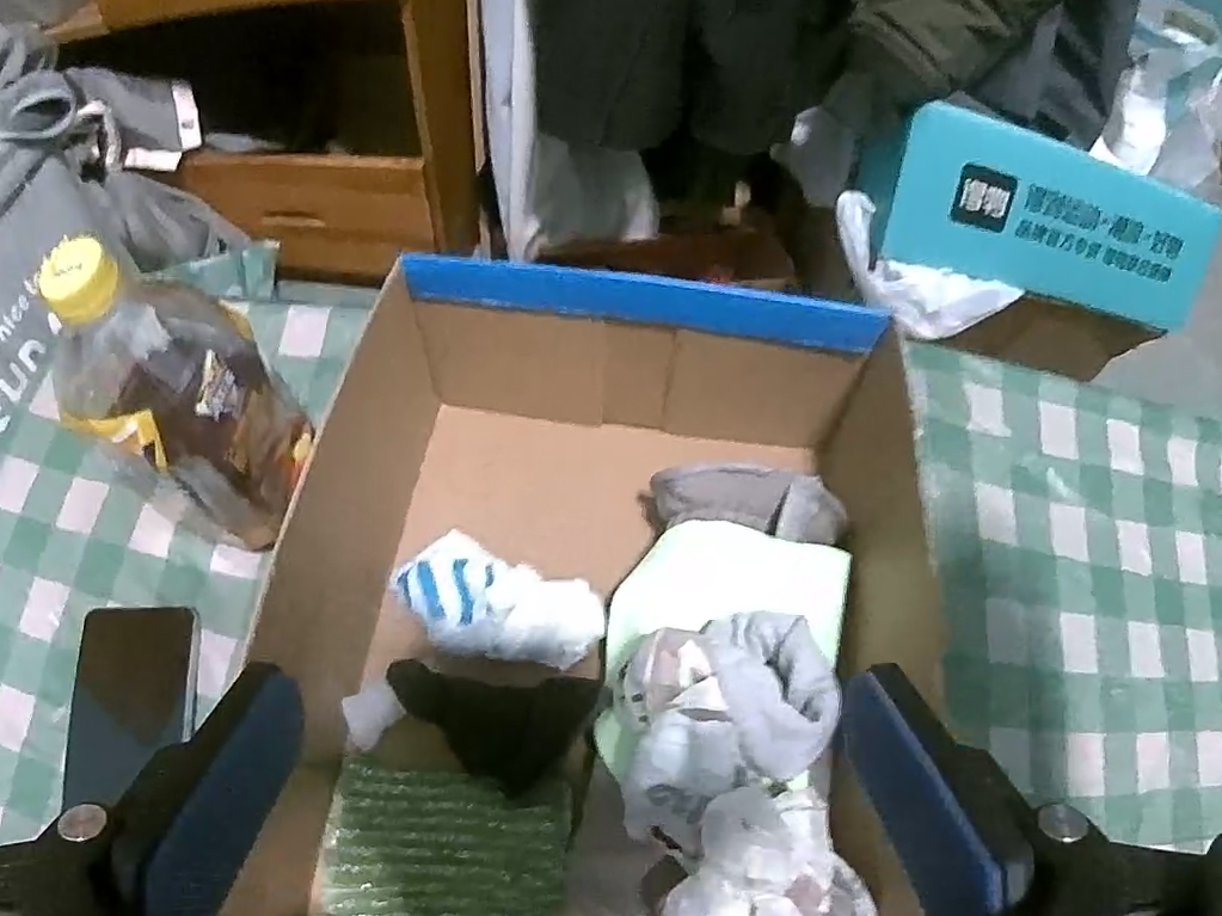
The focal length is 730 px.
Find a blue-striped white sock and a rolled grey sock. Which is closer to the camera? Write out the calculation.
Blue-striped white sock: at (492, 604), depth ≈ 29.9 cm
Rolled grey sock: at (773, 688), depth ≈ 24.7 cm
Compare the depths: 24.7 < 29.9
Closer: rolled grey sock
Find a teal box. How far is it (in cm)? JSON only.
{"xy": [1042, 234], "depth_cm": 49.0}
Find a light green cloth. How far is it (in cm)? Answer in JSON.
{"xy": [743, 581], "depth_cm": 28.8}
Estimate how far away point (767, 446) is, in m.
0.386
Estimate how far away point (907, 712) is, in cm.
9.2
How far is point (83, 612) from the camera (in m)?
0.343
